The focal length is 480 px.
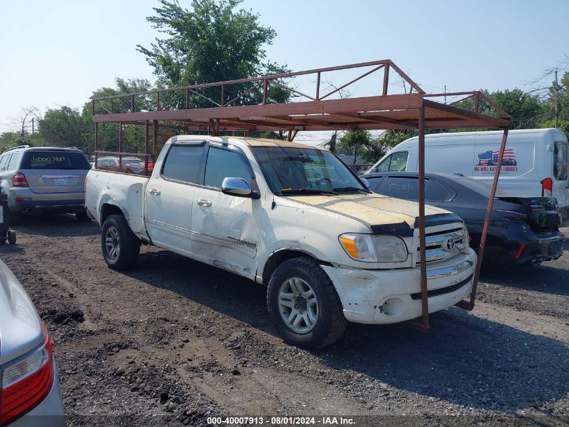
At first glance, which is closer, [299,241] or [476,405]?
[476,405]

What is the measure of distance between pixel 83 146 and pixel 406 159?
34.5 meters

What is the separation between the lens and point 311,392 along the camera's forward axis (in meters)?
3.47

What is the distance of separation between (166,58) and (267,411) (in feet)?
70.2

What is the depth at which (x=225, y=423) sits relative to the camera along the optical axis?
307cm

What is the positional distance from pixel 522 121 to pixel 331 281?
28010 mm

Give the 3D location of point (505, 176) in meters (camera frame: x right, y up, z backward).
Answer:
(4.47, 0.75, -9.66)

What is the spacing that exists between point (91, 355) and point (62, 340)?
17.2 inches

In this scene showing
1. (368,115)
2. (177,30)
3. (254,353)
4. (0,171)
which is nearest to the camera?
(254,353)

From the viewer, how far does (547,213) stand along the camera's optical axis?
6.51 m

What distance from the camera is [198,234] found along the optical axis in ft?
17.2

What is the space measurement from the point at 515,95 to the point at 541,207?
34.0 metres

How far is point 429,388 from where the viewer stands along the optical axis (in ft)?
11.7

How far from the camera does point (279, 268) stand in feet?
14.1

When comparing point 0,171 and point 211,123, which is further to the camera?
point 0,171

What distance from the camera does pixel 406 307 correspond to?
388 cm

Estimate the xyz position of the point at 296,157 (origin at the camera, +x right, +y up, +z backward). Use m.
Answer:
(0.14, 0.62, -5.29)

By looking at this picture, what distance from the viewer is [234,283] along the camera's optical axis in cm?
612

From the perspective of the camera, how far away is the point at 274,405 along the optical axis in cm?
328

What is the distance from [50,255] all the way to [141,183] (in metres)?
2.65

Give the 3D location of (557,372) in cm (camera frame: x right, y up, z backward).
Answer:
(224, -130, -392)

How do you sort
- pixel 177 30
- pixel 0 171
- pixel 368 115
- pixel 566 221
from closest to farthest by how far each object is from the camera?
pixel 368 115, pixel 566 221, pixel 0 171, pixel 177 30

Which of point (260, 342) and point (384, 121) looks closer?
point (260, 342)
